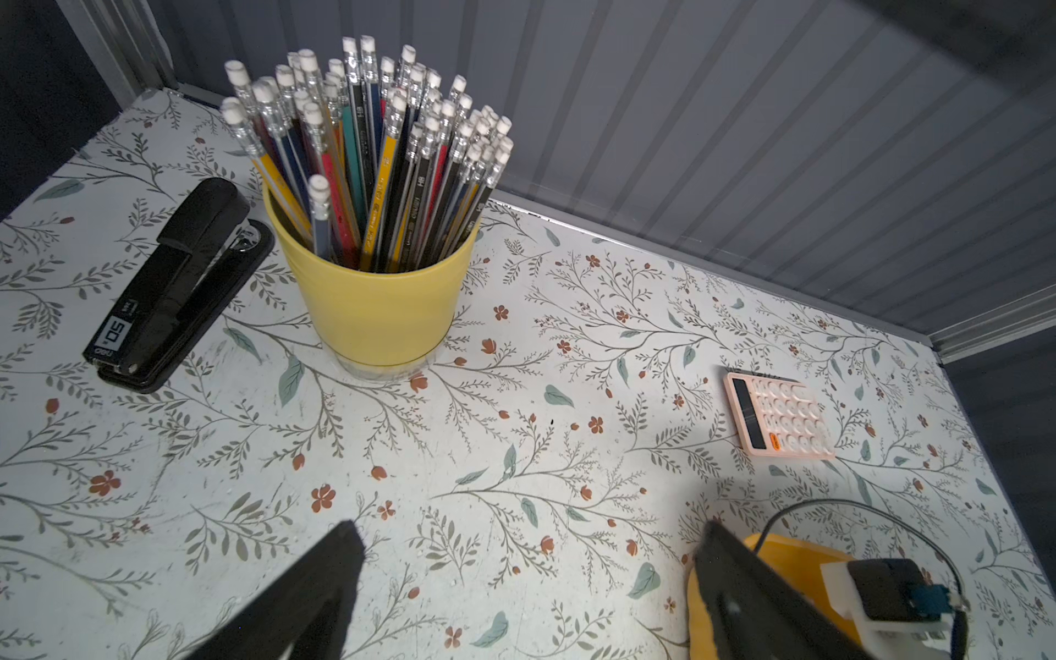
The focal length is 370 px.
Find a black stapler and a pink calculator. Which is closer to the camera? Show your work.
Black stapler: pixel (166, 285), depth: about 25.4 cm
Pink calculator: pixel (776, 419), depth: about 40.8 cm
Compare the depths: 25.4 < 40.8
Closer: black stapler
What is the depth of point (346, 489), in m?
0.272
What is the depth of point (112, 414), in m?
0.250
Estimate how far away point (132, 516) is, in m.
0.231
